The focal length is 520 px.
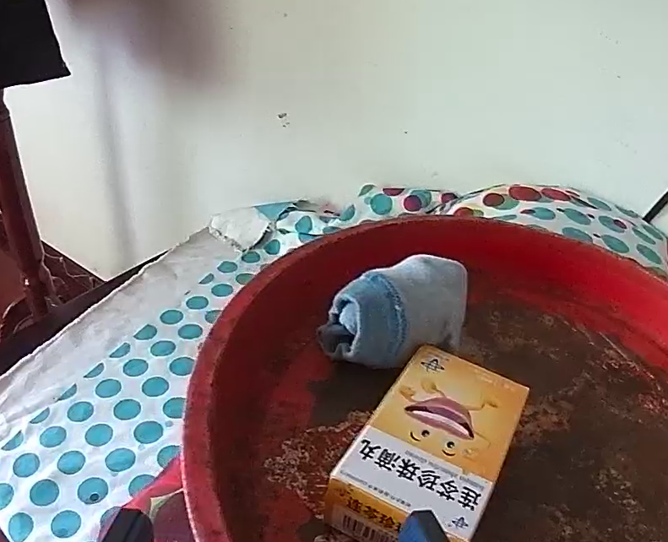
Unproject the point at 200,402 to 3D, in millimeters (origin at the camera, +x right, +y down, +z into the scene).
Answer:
(-46, 45, 169)

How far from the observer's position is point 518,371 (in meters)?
0.260

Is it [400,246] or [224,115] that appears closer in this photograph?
[400,246]

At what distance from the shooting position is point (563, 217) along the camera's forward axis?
0.386 metres

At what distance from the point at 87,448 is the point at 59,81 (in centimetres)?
91.3

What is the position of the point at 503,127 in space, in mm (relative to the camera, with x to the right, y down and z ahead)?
(172, -150, 497)

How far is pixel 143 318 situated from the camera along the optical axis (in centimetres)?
51.0

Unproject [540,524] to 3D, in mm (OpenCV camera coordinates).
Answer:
(88, 98, 181)

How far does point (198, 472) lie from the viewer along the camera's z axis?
5.68 inches

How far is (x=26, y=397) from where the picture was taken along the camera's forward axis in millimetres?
400

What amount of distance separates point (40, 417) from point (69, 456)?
5.8 centimetres

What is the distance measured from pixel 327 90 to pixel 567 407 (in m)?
0.479

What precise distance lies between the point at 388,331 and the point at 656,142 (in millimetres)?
368

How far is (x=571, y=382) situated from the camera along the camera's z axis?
0.258m

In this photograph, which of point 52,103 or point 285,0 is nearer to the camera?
point 285,0

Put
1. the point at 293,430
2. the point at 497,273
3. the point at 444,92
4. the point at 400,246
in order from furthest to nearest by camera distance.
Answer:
1. the point at 444,92
2. the point at 497,273
3. the point at 400,246
4. the point at 293,430

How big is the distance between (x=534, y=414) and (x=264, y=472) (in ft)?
0.442

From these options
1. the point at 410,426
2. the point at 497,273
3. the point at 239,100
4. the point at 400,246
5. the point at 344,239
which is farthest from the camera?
the point at 239,100

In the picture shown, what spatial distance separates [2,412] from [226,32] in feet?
1.814

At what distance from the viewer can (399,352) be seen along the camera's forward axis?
21.2 cm

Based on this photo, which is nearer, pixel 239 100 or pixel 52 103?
pixel 239 100

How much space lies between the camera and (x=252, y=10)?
0.615 m

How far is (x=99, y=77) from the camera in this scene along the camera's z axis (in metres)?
0.871
